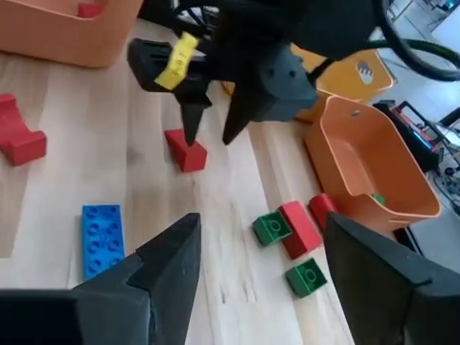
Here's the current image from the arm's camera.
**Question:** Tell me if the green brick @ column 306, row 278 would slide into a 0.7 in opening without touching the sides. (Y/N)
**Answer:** N

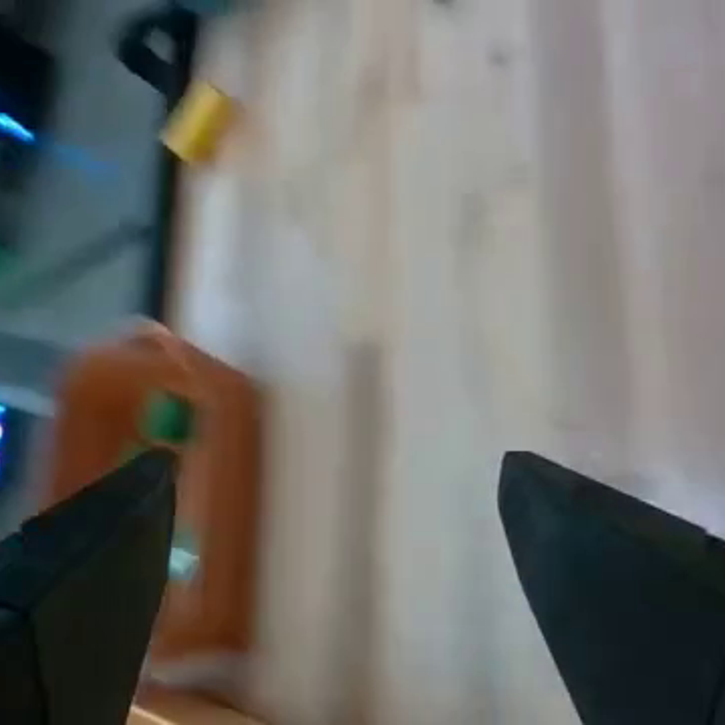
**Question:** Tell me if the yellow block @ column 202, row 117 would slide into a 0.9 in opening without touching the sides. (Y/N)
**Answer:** N

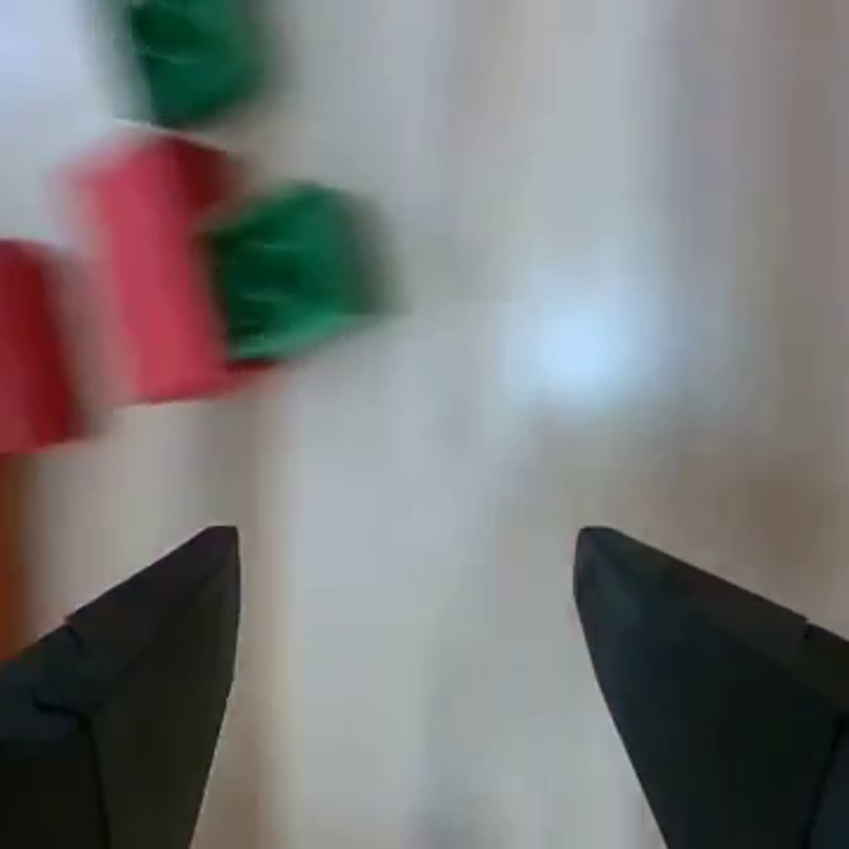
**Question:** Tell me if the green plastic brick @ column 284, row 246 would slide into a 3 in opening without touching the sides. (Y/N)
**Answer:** Y

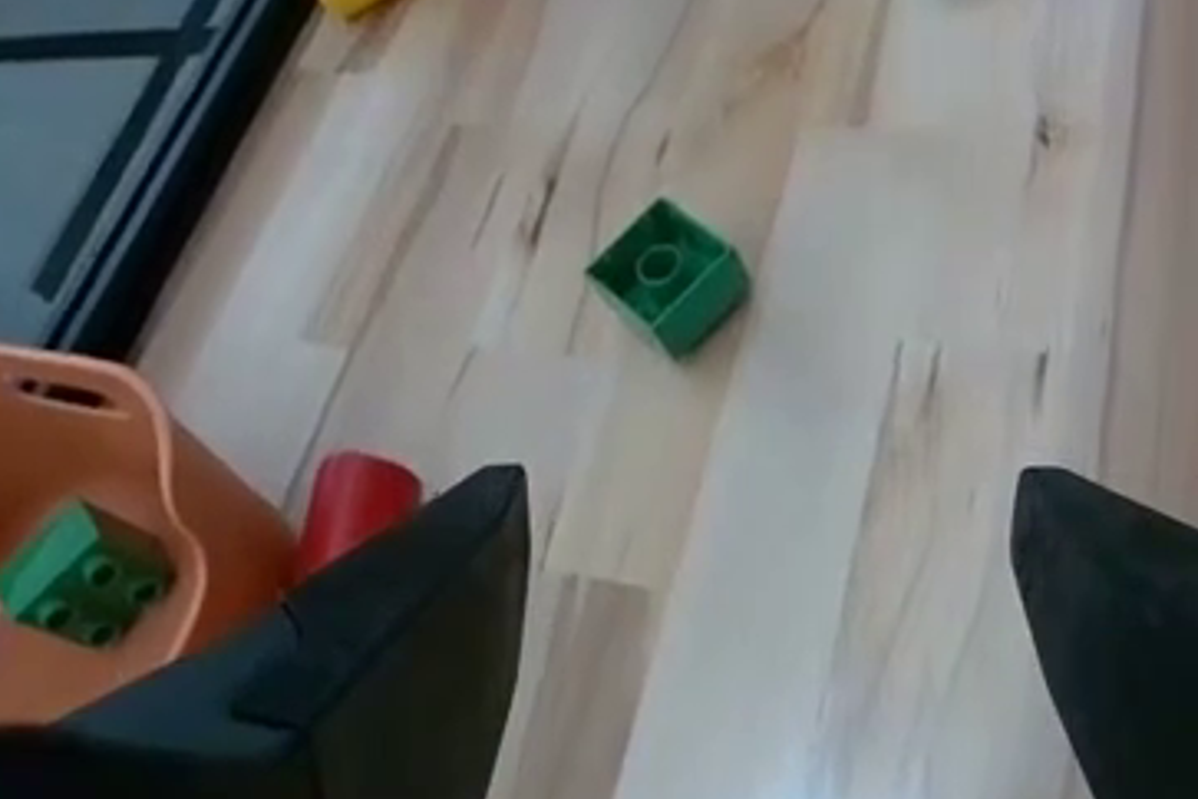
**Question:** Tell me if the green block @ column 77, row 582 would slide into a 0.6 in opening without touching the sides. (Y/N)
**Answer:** N

